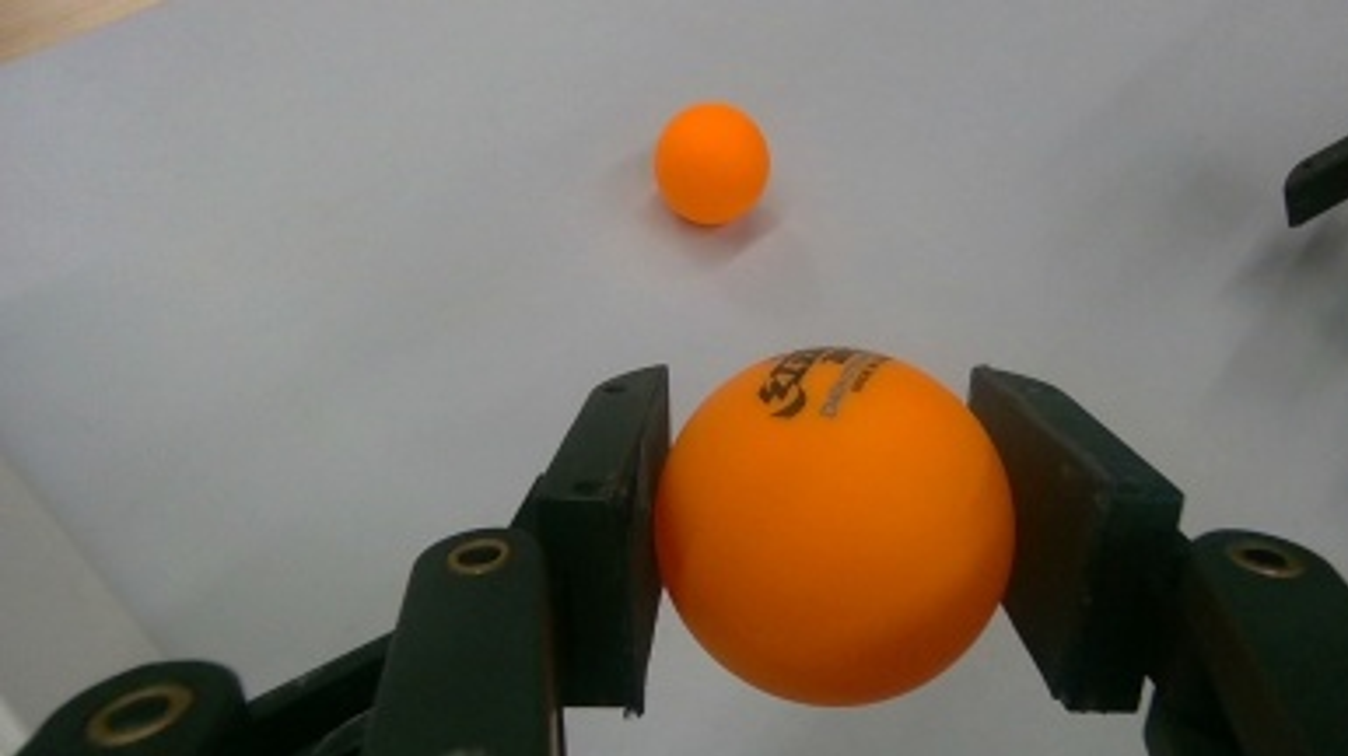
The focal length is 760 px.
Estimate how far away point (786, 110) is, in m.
0.311
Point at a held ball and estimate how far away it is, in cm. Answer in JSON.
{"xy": [835, 523], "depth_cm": 7.7}
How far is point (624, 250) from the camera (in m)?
0.265
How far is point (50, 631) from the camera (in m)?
0.184
